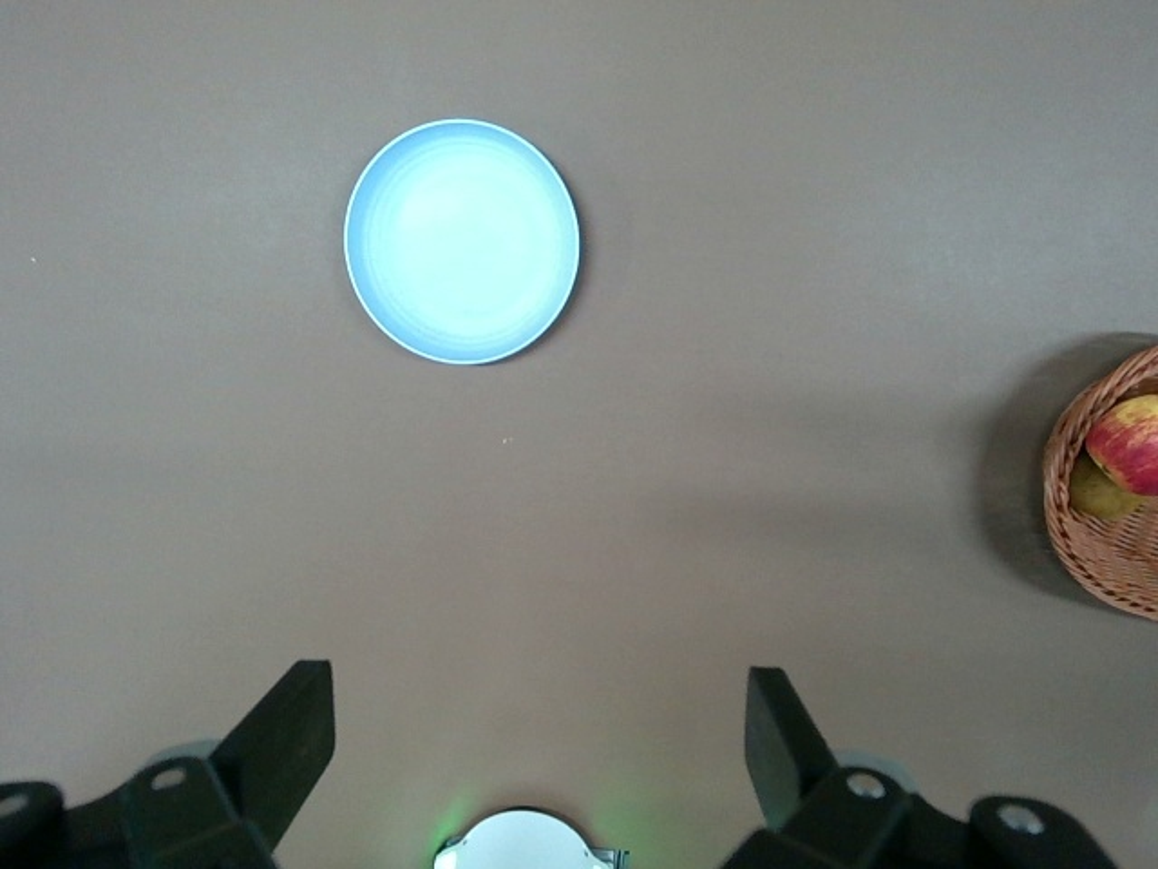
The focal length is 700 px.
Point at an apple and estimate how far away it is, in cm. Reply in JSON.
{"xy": [1131, 448], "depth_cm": 51.4}
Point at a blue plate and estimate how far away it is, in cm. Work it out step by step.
Position in the image: (462, 241)
Edges: (462, 120), (462, 364)
Apparent size = 364 − 120 = 244 px
True size ≈ 19.8 cm
Depth = focal length × true size ÷ apparent size = 700 × 19.8 ÷ 244 = 56.8 cm
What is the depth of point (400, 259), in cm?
60.1
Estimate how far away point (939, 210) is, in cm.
58.7
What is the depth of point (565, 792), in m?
0.722
